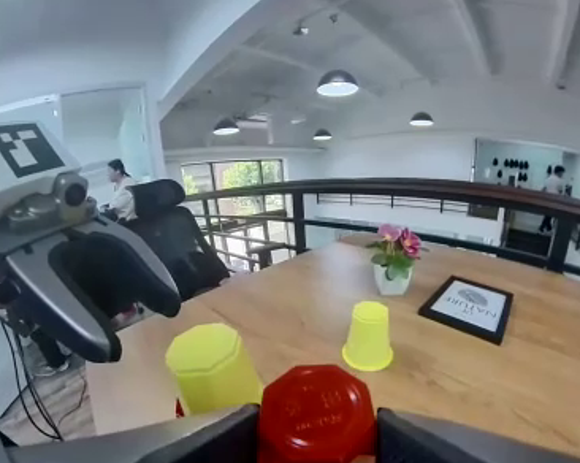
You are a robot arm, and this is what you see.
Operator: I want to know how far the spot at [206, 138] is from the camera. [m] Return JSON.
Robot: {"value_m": 5.251}
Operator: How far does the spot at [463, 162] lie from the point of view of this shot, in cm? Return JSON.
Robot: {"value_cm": 468.6}
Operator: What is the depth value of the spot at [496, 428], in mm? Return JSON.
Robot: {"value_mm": 143}
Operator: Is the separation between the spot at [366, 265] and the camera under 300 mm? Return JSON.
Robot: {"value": false}
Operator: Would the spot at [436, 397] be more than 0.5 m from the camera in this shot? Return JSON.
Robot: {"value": false}
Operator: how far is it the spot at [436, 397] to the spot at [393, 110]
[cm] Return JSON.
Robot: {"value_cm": 619.2}
